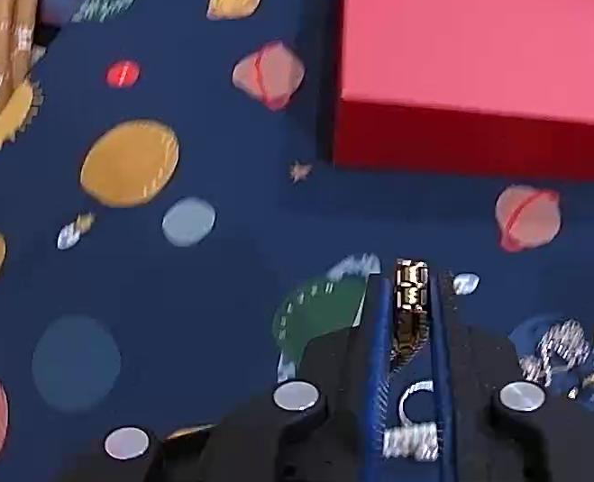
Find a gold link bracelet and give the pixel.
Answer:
(409, 326)

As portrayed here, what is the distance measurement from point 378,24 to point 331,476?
32.1 centimetres

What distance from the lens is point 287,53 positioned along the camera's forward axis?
0.320 m

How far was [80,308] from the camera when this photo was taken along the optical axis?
23.2 cm

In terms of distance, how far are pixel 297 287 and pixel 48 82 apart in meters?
0.199

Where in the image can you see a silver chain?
(558, 344)

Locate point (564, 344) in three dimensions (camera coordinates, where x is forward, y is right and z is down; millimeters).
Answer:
(227, 118, 51)

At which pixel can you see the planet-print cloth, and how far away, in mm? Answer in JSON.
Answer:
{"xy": [193, 281], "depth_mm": 242}

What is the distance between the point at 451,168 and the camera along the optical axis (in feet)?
0.893

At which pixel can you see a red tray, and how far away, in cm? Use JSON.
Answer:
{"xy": [544, 155], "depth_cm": 25.7}

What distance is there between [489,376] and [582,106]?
0.944 feet

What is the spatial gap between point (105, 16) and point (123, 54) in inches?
1.86

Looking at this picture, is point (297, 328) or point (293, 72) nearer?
point (297, 328)

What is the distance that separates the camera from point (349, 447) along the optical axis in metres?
0.071

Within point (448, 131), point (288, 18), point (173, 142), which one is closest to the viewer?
point (448, 131)

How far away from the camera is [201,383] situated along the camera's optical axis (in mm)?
220

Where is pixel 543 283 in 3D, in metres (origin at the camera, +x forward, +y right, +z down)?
(0.243, 0.115, 0.023)

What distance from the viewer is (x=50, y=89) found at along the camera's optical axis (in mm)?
301

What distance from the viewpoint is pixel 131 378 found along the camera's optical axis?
0.219 m

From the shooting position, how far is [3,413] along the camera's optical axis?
205mm

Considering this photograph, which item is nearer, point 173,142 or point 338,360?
point 338,360
